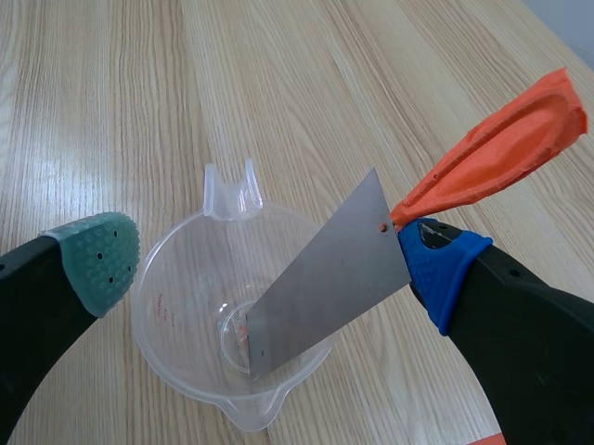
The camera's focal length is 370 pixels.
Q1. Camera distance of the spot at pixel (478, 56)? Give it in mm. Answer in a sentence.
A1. The spot at pixel (478, 56) sits 385 millimetres from the camera.

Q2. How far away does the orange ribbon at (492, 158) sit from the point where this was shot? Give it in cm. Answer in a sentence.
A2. Along the camera's viewing axis, the orange ribbon at (492, 158) is 9.1 centimetres out.

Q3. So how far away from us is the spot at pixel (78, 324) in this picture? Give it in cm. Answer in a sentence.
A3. In this image, the depth of the spot at pixel (78, 324) is roughly 9.3 centimetres.

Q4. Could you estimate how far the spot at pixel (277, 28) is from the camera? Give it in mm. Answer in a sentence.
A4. The distance from the camera to the spot at pixel (277, 28) is 399 millimetres.

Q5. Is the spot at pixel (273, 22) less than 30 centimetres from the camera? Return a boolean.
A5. false

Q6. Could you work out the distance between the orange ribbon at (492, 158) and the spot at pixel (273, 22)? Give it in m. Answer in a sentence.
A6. Between the orange ribbon at (492, 158) and the spot at pixel (273, 22), the distance is 0.383 metres.

